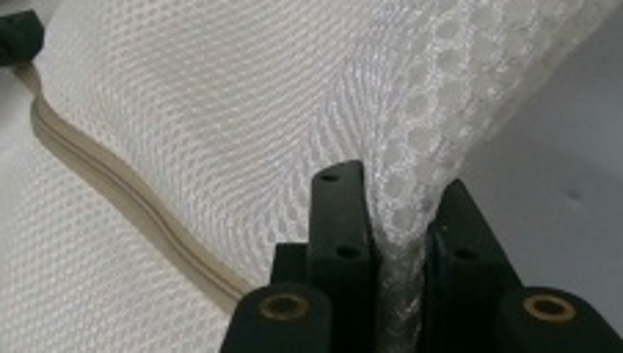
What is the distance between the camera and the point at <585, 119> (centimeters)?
11.9cm
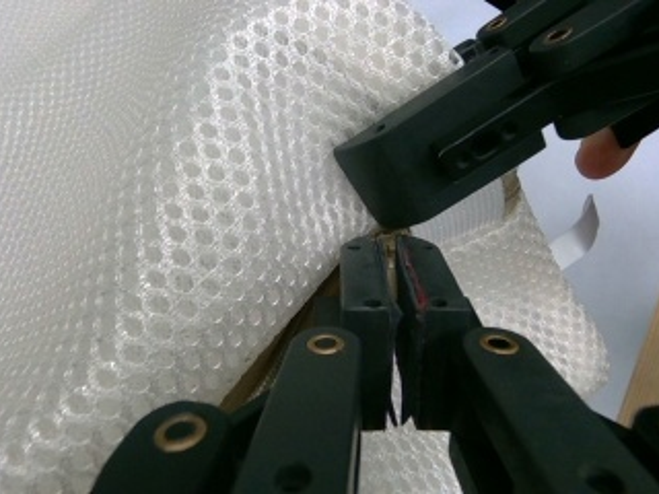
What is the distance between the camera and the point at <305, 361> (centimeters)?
6.8cm
